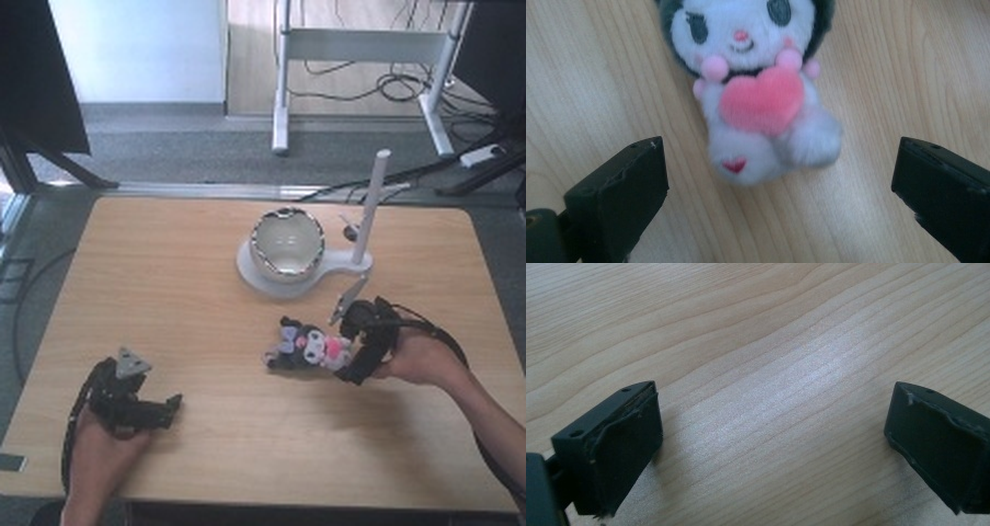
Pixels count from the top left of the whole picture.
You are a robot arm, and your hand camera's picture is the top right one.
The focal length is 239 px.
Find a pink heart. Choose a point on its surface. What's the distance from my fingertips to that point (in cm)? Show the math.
Where the fingertips would meet: at (776, 145), depth ~ 11.2 cm
Pink heart: at (759, 92), depth ~ 8.2 cm
Ahead = object depth - fingertip depth = 8.2 - 11.2 = -3.0 cm
Right of the fingertips ~ -0.8 cm
Down from the fingertips ~ -2.0 cm
Distance = sqrt(ahead**2 + right**2 + down**2) = sqrt((-3.0)**2 + (-0.8)**2 + (-2.0)**2) = 3.7 cm
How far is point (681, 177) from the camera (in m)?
0.129
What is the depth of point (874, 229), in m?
0.136
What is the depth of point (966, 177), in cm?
6.2
